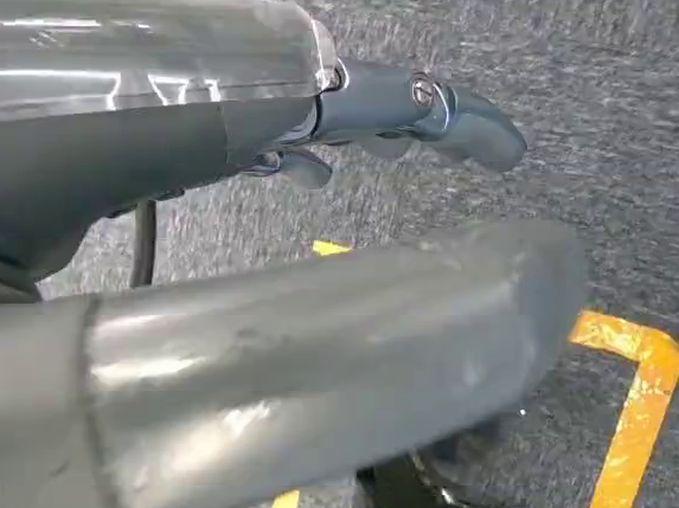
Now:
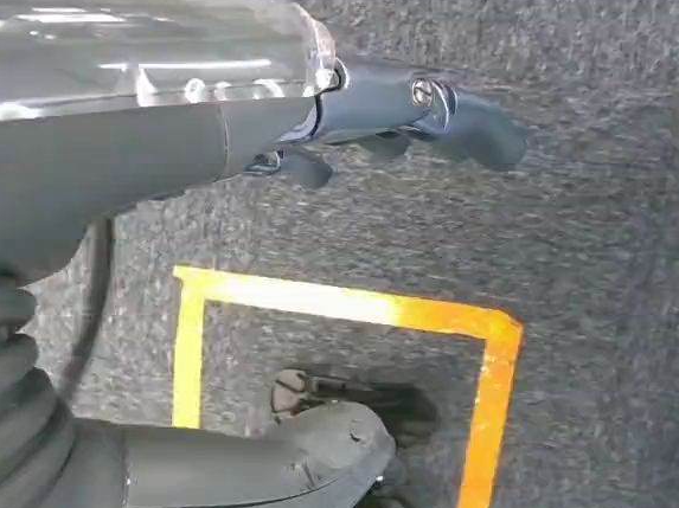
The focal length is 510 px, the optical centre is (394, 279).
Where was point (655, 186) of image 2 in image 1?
out of view
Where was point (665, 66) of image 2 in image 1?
out of view
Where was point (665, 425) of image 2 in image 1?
out of view
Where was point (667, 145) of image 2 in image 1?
out of view
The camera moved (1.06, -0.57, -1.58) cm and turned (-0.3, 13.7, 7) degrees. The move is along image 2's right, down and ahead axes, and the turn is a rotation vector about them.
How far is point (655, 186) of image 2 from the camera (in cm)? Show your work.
In image 1: out of view, so can't triangulate
Depth by eye ~ 25.9 cm
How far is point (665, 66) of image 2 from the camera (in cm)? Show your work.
In image 1: out of view, so can't triangulate
Depth by eye ~ 24.8 cm
